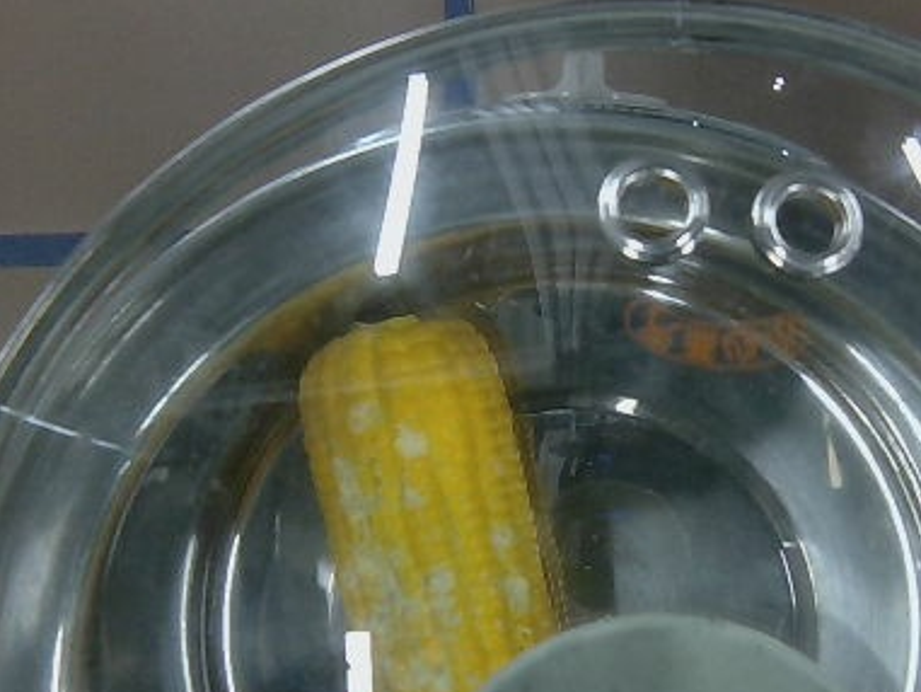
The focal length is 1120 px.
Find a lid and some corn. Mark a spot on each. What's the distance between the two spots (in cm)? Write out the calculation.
Lid: at (545, 323), depth ≈ 25.3 cm
Corn: at (407, 410), depth ≈ 25.2 cm
Gap across the image ≈ 3.7 cm
Depth gap = 25.3 − 25.2 = 0.1 cm
Straight-line distance = √(gap across the image² + depth gap²) = √(3.7² + 0.1²) = 3.7 cm
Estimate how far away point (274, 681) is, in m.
0.26
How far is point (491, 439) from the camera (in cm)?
25.7
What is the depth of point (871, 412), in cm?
25.1
